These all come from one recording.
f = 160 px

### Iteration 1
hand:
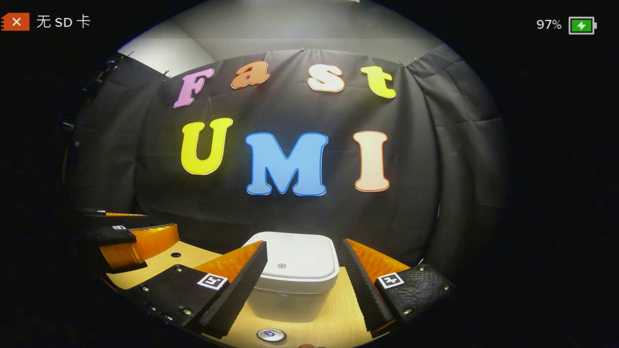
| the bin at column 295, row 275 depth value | 8 inches |

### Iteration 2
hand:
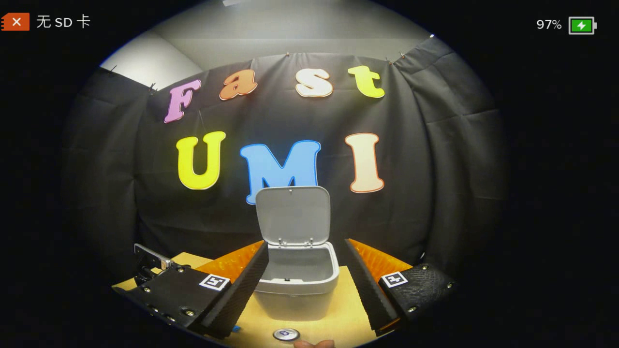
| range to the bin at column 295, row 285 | 9 inches |

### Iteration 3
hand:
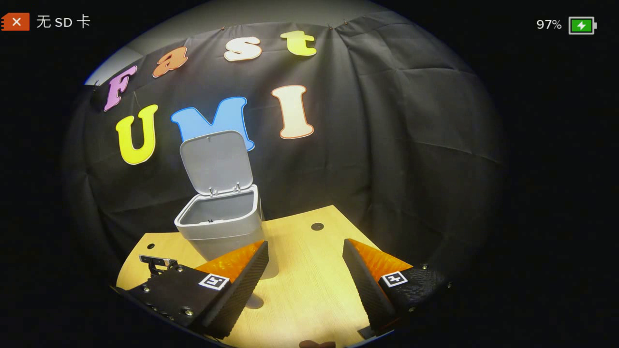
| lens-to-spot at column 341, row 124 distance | 29 inches |
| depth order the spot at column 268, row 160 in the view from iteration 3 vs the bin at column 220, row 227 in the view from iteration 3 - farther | the spot at column 268, row 160 in the view from iteration 3 |
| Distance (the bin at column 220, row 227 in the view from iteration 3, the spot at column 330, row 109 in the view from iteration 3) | 29 inches |
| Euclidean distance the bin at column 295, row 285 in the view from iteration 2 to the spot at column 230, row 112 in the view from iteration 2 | 31 inches |
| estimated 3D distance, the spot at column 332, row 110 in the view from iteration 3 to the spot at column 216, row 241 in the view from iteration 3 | 30 inches |
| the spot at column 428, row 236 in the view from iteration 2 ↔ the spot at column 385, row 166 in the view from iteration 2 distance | 20 inches |
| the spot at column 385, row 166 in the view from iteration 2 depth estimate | 26 inches |
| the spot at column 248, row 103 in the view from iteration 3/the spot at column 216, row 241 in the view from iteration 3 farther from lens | the spot at column 248, row 103 in the view from iteration 3 |
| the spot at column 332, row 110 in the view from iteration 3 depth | 28 inches |
